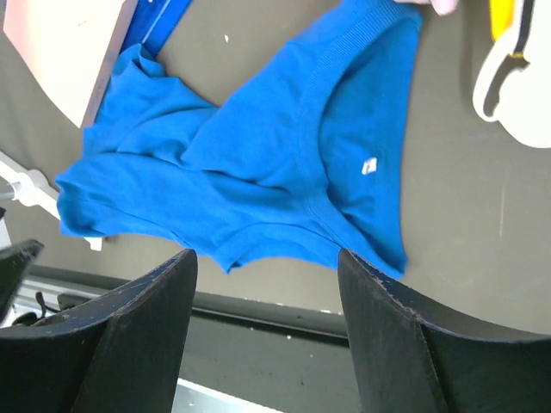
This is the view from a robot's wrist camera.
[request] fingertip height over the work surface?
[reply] Approximately 19.7 centimetres.
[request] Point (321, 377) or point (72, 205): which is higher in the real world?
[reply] Point (72, 205).
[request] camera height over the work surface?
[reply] Approximately 31.9 centimetres.
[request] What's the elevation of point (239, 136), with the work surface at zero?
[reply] Approximately 2.6 centimetres.
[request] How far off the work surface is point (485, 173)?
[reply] Approximately 0.0 centimetres.
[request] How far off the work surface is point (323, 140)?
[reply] Approximately 1.6 centimetres.
